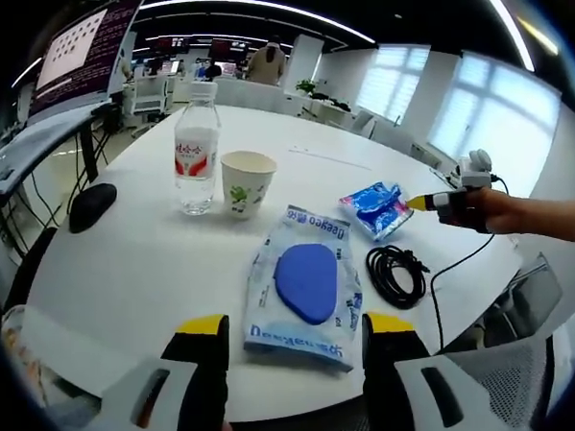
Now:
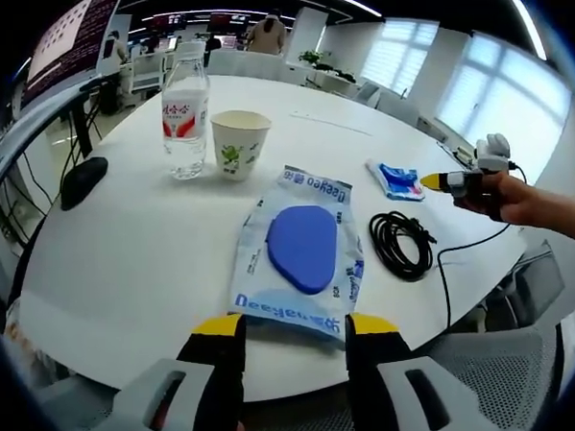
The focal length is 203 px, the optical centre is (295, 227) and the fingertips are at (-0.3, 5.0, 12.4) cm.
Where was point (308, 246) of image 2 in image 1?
[312, 281]
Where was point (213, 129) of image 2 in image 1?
[223, 169]
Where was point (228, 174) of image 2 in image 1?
[236, 212]
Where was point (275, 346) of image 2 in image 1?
[284, 370]
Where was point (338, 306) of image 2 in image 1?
[340, 334]
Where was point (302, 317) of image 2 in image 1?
[309, 344]
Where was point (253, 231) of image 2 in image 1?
[262, 269]
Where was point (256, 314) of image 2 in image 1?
[269, 342]
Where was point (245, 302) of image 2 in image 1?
[259, 333]
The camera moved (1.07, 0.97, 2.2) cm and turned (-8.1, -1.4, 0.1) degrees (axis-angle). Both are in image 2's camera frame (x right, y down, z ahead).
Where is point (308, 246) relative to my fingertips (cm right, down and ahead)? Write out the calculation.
In image 1: (312, 281)
Lens distortion: small
Without the rotation = (312, 281) rotated by (8.1, 1.4, -0.1) degrees = (317, 251)
Disparity in x = 317 − 308 = 9 px, too small to triangulate
Depth by eye ≈ 20.4 cm
Right of the camera = (x − centre x) × depth ÷ focal length = (308 − 295) × 20.4 ÷ 203 = 1.3 cm
Down from the camera = (y − centre y) × depth ÷ focal length = (246 − 227) × 20.4 ÷ 203 = 1.9 cm
From the fingertips = (right, down, depth) − fingertips = (1.3, 1.9, 20.4) − (-0.3, 5.0, 12.4) = (1.6, -3.1, 8.0) cm
Would closing now pinch that exact spot? no
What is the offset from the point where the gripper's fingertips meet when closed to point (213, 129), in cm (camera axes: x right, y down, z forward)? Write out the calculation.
In image 1: (223, 169)
Lens distortion: too large to triangulate
Depth by eye ≈ 20.0 cm
Right of the camera ≈ -9.5 cm
Down from the camera ≈ -11.3 cm
From the fingertips = (right, down, depth) − fingertips = (-9.5, -11.3, 20.0) − (-0.3, 5.0, 12.4) = (-9.2, -16.3, 7.6) cm
Would closing now pinch that exact spot? no
